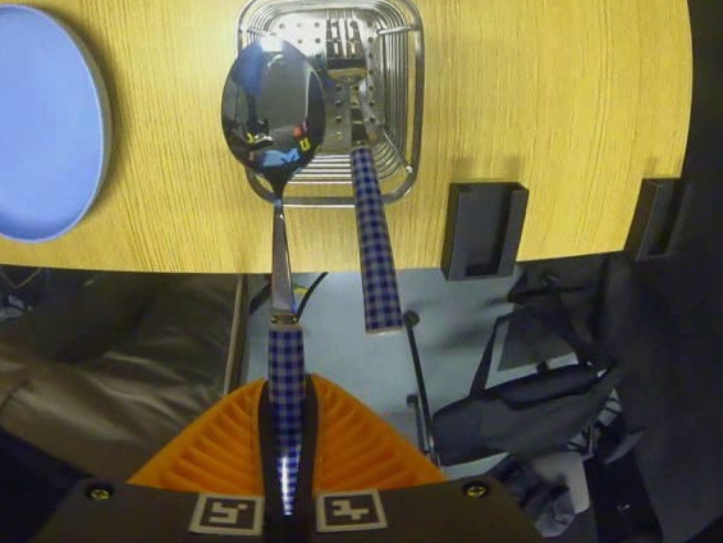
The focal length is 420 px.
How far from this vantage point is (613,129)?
27.4 centimetres

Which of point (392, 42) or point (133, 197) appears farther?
point (133, 197)

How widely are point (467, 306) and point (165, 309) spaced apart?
912mm

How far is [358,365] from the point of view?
130.0cm

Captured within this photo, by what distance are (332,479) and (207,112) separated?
0.853 feet

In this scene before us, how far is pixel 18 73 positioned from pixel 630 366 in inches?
44.66

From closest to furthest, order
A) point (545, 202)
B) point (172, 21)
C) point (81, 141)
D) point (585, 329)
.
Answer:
1. point (172, 21)
2. point (81, 141)
3. point (545, 202)
4. point (585, 329)

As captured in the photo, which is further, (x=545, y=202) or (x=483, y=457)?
(x=483, y=457)

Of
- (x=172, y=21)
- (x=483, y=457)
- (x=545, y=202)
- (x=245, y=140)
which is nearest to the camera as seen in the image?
(x=245, y=140)

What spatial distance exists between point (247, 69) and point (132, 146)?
0.570ft

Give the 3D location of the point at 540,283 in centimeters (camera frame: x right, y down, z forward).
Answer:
(53.3, 5.5, 116.9)

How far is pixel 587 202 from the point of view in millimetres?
308

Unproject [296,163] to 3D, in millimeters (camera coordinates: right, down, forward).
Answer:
(-24, -47, 152)

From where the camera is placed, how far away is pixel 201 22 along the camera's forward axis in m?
0.212

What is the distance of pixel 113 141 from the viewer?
0.252 meters

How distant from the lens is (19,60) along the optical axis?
19.8cm

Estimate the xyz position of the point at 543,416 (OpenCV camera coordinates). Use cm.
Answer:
(39.5, 36.1, 79.0)

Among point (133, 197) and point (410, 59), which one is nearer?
point (410, 59)

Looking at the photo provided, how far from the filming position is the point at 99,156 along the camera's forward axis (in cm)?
24.3

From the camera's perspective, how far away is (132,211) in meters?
0.284

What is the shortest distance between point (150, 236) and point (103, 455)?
0.208 m

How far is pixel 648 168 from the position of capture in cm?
29.3

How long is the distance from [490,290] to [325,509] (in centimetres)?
117.9
